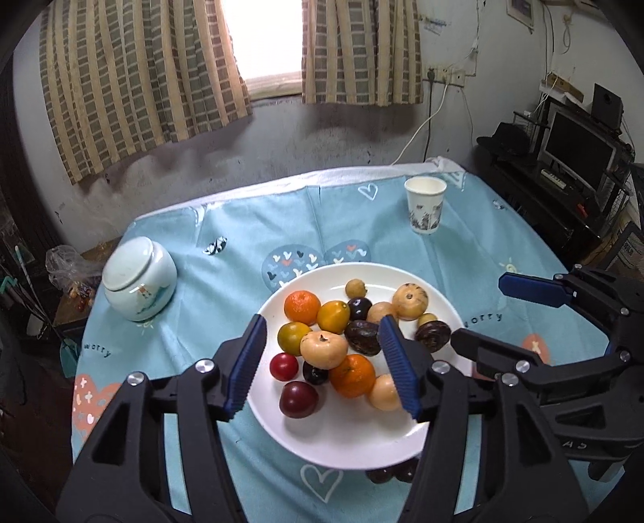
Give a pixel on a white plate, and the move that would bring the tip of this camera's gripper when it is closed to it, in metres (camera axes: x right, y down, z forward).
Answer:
(346, 443), offset (0.025, 0.152, 0.062)

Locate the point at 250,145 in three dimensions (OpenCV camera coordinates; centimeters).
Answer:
(-28.2, -43.2, 88.5)

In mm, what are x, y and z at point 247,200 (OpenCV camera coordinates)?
(-156, -115, 497)

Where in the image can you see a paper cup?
(425, 205)

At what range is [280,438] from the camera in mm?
180

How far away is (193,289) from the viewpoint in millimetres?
347

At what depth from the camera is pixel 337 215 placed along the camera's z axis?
1.457 feet

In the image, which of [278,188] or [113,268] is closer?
[113,268]

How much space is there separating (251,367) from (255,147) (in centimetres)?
95.9

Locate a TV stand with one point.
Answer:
(534,176)

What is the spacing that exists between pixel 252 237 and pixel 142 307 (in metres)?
0.222

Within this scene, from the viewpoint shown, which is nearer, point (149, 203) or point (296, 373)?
point (296, 373)

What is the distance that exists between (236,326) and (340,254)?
0.187 metres

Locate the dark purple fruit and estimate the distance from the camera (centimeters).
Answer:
(433, 334), 23.9 centimeters

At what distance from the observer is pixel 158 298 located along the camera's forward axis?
30.2 cm

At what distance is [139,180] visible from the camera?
82.0cm

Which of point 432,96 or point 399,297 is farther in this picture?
point 432,96

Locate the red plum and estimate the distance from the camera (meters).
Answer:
(284, 366), 0.235 meters

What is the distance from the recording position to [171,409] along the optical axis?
6.3 centimetres

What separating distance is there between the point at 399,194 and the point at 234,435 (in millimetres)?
484

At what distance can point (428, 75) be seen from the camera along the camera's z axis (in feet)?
2.529

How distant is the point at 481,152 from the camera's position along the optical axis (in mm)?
1029

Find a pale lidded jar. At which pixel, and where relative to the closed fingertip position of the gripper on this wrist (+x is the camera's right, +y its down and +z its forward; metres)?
[139, 280], offset (-0.256, 0.001, 0.147)
